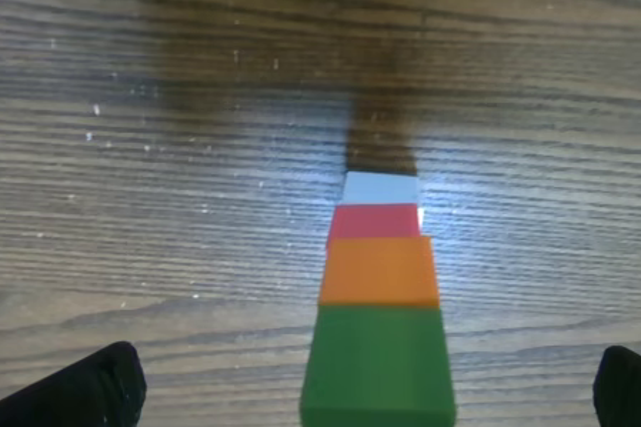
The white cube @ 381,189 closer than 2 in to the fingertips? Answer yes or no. no
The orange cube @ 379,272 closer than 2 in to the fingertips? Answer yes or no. yes
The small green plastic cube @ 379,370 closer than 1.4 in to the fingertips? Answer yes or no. yes
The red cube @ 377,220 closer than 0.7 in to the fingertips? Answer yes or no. no
